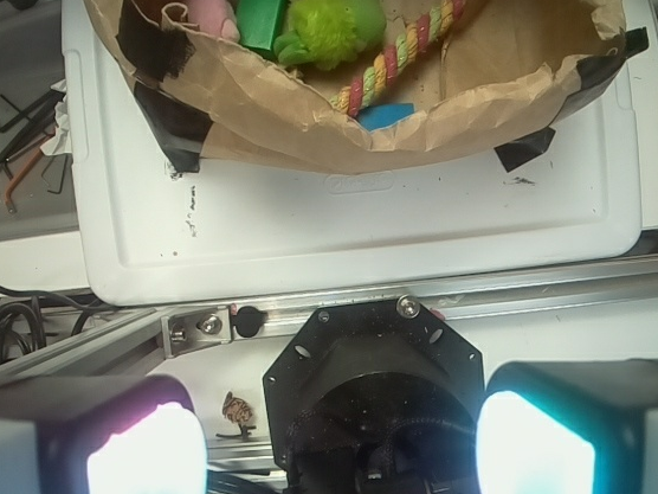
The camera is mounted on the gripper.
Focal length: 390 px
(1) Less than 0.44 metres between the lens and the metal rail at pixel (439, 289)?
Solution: yes
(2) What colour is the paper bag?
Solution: The paper bag is brown.
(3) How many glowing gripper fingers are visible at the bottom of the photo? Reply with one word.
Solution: Two
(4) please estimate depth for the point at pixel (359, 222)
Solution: around 0.255 metres
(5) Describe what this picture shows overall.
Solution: An open paper bag holding several colourful items, including a twisted rope, sits on a white plastic lid or bin. Below it are metal rails and a black mount, with two brightly glowing gripper fingers at the bottom corners. Some tools and cables can be seen along the left side.
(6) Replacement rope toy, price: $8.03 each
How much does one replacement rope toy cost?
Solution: One replacement rope toy costs $8.03.
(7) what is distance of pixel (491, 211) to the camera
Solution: around 0.255 metres
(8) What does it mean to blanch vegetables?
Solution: Boil briefly, then cool in ice water
